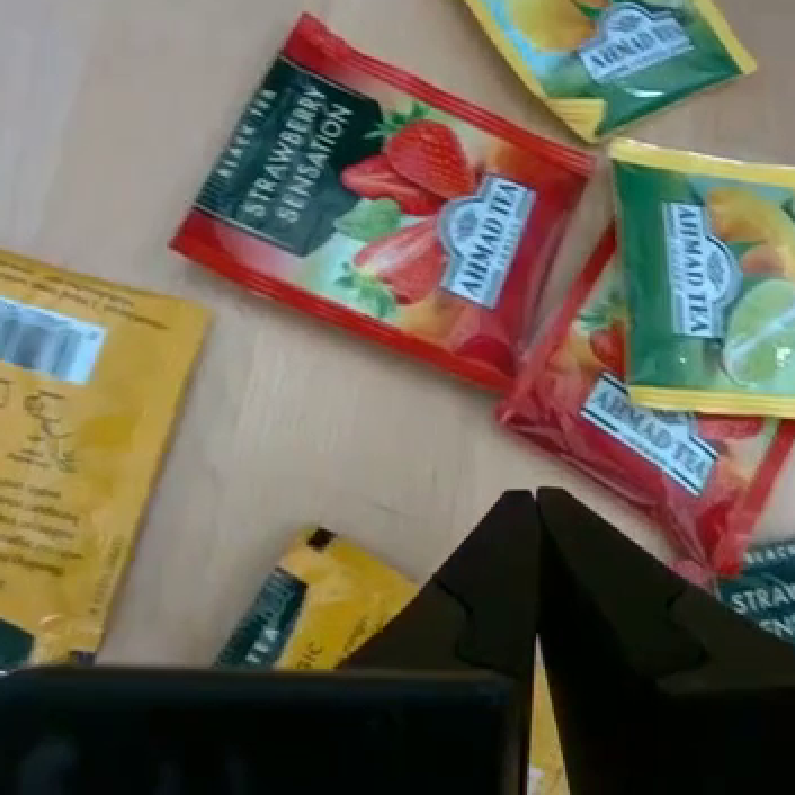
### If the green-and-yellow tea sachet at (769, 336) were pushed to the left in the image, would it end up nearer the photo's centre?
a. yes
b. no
a. yes

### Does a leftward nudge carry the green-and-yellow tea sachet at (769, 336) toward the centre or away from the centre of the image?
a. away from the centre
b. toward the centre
b. toward the centre

